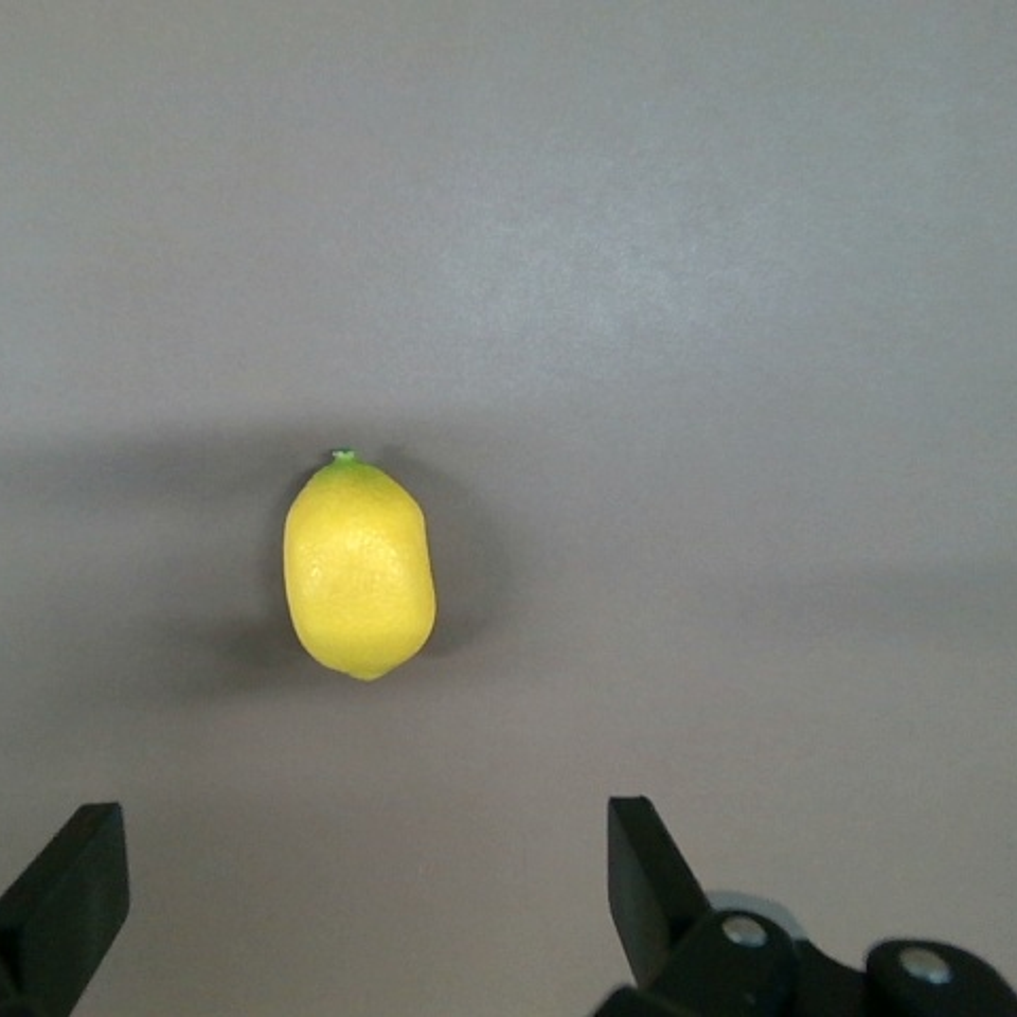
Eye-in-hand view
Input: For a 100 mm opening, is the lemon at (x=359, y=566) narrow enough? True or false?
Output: True
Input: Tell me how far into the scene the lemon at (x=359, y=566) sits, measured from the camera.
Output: 30.7 cm or so.
